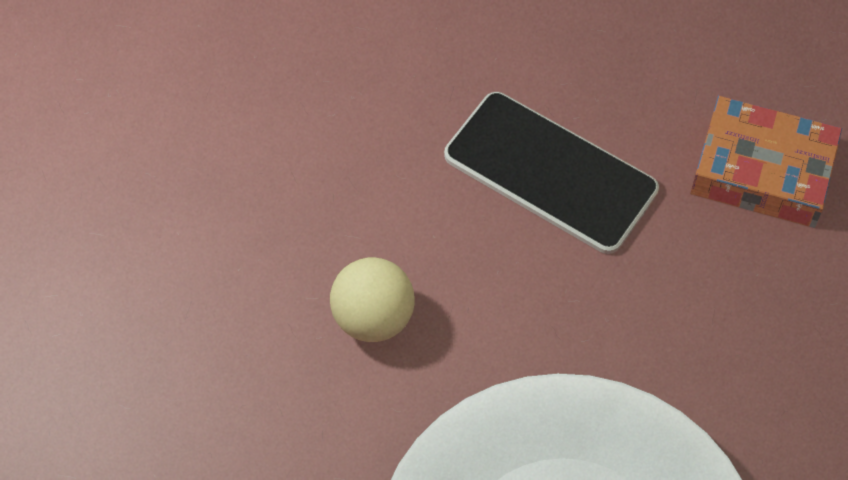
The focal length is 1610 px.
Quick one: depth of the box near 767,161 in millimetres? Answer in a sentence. The depth is 1133 mm.
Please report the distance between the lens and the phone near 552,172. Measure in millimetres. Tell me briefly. Depth: 1153 mm.
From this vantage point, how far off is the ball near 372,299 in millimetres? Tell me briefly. Looks like 1054 mm.
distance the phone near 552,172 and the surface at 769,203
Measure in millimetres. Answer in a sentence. It's about 154 mm.
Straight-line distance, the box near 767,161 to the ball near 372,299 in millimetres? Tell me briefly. Estimated: 301 mm.
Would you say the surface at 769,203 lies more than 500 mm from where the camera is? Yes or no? Yes
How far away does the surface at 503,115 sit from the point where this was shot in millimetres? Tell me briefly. Close to 1177 mm.
